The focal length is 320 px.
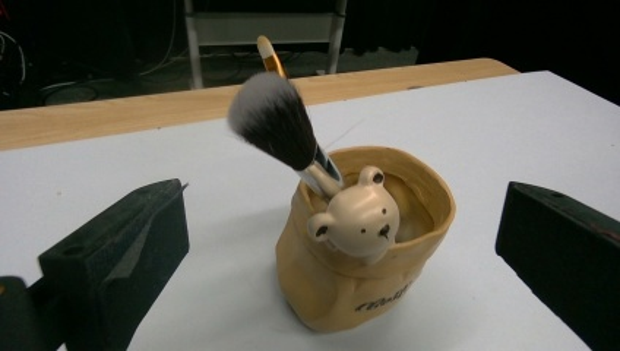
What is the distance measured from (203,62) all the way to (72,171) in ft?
6.158

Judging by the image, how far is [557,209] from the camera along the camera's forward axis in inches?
2.89

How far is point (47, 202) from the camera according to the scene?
0.709 feet

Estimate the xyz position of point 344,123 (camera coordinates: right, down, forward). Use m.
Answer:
(0.035, -0.054, 0.331)

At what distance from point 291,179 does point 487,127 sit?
0.248 m

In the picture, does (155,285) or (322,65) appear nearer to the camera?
(155,285)

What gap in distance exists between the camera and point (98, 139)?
269 millimetres

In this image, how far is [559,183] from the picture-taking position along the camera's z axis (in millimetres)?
304

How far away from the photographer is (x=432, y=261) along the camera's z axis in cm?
22.1

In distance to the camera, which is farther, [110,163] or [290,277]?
[110,163]

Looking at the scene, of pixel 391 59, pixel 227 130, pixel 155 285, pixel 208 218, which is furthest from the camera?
pixel 391 59

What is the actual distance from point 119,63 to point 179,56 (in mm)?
468

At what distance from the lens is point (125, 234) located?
0.062 metres

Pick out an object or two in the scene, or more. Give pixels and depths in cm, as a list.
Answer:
- tan pot (366,249): 11.4 cm
- thin orange-handled brush (269,60): 13.9 cm
- fluffy dark makeup brush (275,123): 9.2 cm

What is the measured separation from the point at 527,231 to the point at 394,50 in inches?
101.32

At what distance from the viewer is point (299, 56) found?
85.02 inches

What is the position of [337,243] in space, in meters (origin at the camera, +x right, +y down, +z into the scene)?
(0.010, 0.024, 0.115)

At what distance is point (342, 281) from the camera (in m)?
0.142
